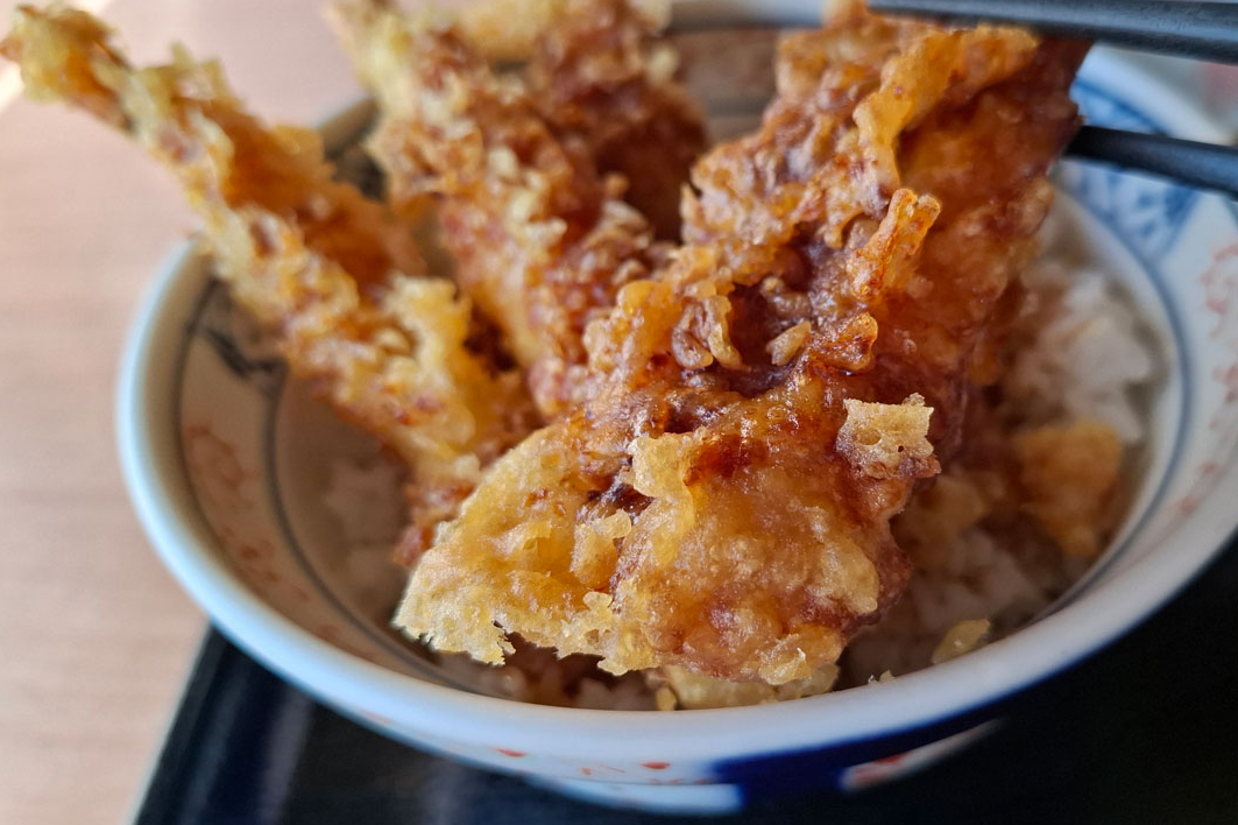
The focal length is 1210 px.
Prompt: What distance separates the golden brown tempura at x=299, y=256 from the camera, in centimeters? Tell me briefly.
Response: The depth of the golden brown tempura at x=299, y=256 is 17.5 cm.

